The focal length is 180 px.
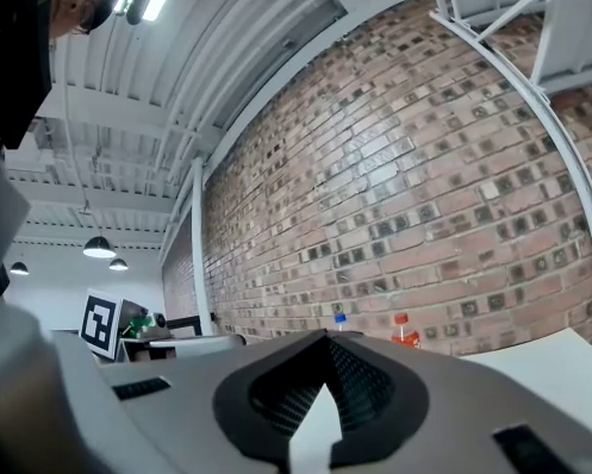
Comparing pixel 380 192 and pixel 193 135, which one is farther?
pixel 193 135

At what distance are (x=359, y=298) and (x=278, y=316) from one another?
51.0 cm

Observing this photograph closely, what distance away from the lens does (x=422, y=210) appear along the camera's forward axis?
45.8 centimetres

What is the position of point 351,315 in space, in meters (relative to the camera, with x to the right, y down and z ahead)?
(0.204, 0.296, 0.618)

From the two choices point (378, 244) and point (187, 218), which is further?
point (187, 218)

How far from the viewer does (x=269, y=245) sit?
1.00 meters

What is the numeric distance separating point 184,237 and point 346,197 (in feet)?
9.38

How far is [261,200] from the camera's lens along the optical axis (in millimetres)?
1092

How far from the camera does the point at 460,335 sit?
347mm

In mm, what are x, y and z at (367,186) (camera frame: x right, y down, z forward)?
(254, -185, 598)

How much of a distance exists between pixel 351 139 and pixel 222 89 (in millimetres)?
1241

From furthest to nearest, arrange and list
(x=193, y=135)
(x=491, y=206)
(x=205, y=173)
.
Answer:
(x=205, y=173)
(x=193, y=135)
(x=491, y=206)

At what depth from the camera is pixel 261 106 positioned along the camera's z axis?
3.977 ft

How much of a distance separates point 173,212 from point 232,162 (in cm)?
206.0

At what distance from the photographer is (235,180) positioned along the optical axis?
140.2cm

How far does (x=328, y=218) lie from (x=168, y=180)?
2.36 m

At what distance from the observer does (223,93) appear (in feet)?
3.91

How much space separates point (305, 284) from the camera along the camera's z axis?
31.32 inches

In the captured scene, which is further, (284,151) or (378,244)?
(284,151)

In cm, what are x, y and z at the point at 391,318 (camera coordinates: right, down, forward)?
(30.8, 27.4, 50.8)

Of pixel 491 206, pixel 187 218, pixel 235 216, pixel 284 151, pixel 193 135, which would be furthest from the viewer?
pixel 187 218

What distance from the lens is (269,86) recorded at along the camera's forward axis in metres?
1.16

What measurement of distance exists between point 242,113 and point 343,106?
3.836 ft
